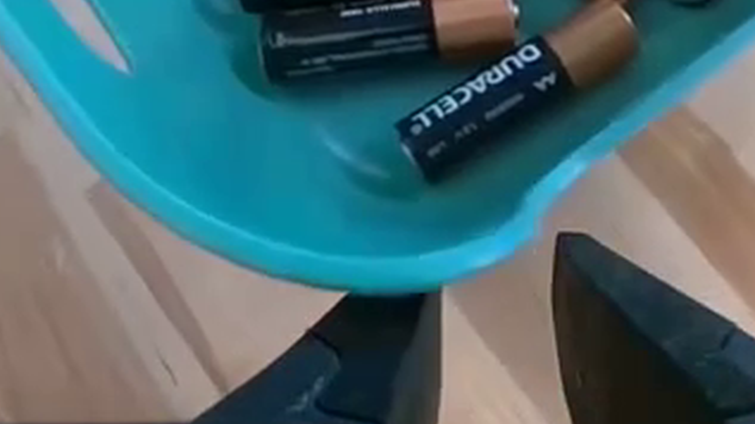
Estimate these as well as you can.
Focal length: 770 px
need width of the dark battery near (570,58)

0.013 m

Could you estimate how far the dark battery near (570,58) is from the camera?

0.143 m

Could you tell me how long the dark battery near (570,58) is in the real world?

0.049 m

